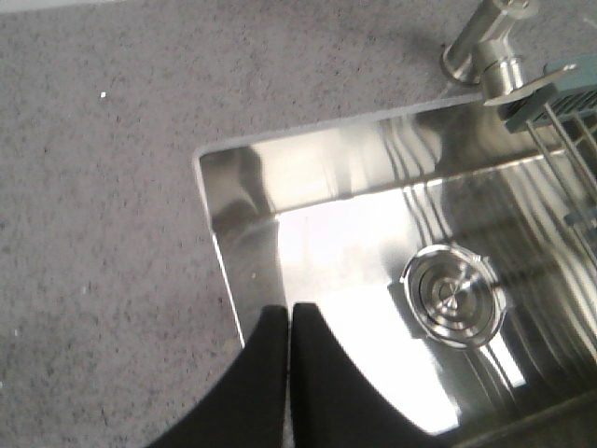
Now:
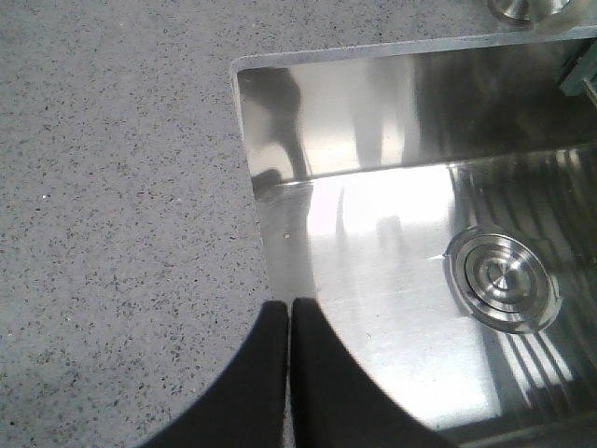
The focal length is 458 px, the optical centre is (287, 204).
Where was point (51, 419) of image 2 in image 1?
out of view
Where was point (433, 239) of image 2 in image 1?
[390, 264]
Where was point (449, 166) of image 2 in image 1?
[403, 190]
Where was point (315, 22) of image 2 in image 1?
[274, 96]
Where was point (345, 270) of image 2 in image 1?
hidden
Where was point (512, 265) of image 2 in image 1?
[461, 284]
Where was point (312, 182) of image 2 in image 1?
[277, 218]
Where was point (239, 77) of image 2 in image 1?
[201, 160]
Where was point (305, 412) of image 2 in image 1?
on the gripper
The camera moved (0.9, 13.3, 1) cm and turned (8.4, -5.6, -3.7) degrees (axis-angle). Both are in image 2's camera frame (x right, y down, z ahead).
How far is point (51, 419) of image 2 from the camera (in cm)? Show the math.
Match in image 1: out of view, so can't triangulate
Estimated depth: about 25.4 cm
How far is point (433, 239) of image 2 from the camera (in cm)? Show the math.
Match in image 1: (390, 264)
Lens distortion: small
Without the rotation = (390, 264) rotated by (-8.4, 5.6, 3.7) degrees = (436, 345)
Disparity in y = 345 - 239 = 106 px
Pixels from centre = 345 - 204 = 141 px
Depth = (focal length * move down - pixels from centre * move ahead) / disparity = (458 * 13.3 - 141 * 1) / 106 = (6091.4 - 141) / 106 = 5950.4 / 106 = 56.1 cm
